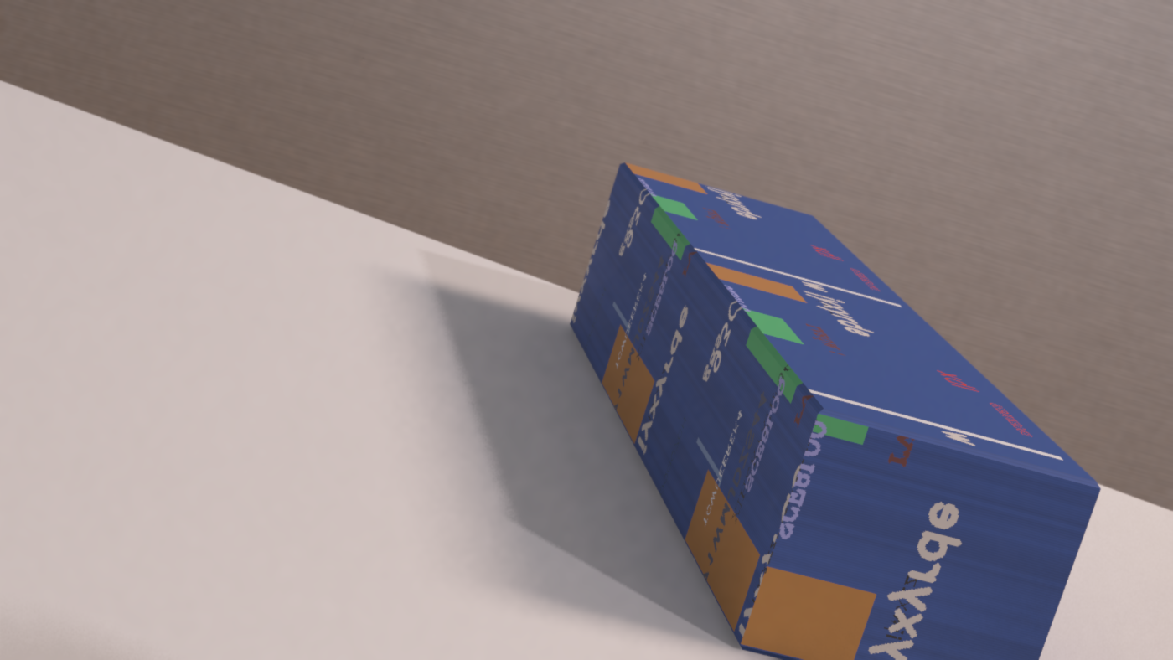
depth of point (972,544)
(Unit: inches) Just the number. 15.3
depth of the box located at (822,437)
(Unit: inches) Just the number. 15.0
depth of point (607,379)
(Unit: inches) Just the number. 20.6
depth of point (639,317)
(Unit: inches) Just the number. 20.1
depth of point (1165,444)
(Unit: inches) Just the number. 130.4
depth of point (802,252)
(Unit: inches) Just the number. 20.5
How far away from the viewer does point (802,203) sit? (Unit: inches) Just the number. 126.5
